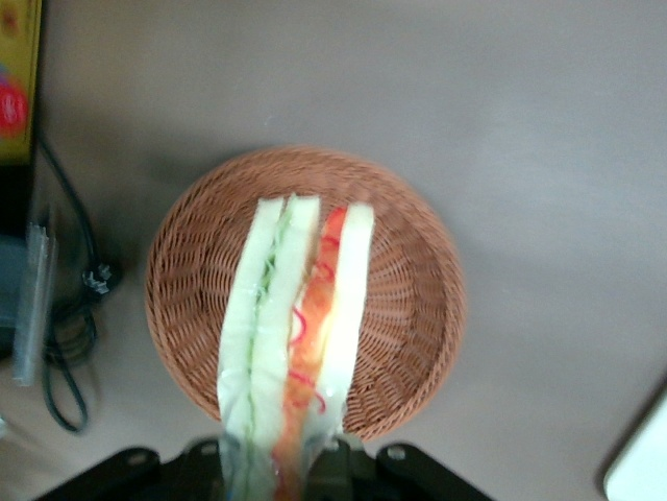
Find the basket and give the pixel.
406,271
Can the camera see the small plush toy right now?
No
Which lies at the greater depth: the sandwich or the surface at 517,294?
The surface at 517,294
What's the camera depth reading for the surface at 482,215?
~39.0 cm
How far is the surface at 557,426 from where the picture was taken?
~43.9 cm
